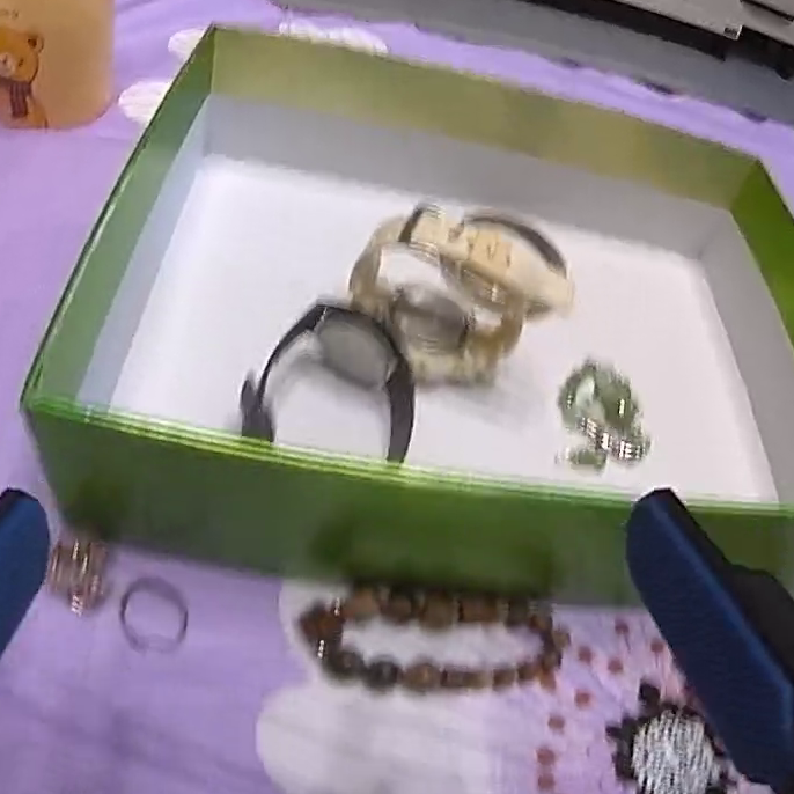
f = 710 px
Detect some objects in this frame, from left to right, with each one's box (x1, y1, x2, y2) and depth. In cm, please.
black wristwatch: [241, 301, 414, 464]; 24.6 cm
brown bead bracelet: [299, 586, 571, 694]; 19.3 cm
beige wristwatch: [350, 206, 573, 384]; 23.1 cm
silver ring: [578, 416, 652, 464]; 26.0 cm

